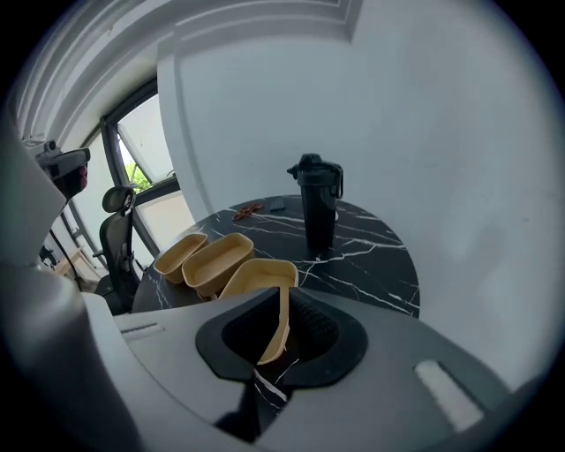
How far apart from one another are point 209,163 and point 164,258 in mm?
510

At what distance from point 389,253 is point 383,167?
0.445 meters

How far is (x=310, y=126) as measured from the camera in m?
0.562

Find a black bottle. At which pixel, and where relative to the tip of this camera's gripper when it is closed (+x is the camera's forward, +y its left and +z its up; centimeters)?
[318,204], offset (15.9, -7.7, 9.2)

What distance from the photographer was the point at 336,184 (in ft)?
0.763

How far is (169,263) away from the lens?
32.4 cm

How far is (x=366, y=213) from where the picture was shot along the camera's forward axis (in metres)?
0.429

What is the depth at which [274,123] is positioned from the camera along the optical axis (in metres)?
0.547

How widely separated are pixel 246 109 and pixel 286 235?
610mm

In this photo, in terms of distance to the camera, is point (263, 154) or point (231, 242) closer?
point (231, 242)

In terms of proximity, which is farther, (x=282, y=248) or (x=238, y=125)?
(x=238, y=125)

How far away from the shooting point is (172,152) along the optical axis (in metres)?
0.512

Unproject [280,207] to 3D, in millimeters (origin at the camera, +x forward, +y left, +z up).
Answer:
(552, 15, 65)

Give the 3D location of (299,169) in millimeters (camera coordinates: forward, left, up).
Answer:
(254, -32, 108)

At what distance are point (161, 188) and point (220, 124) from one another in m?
0.831

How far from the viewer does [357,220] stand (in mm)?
400

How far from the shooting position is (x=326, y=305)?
75 mm
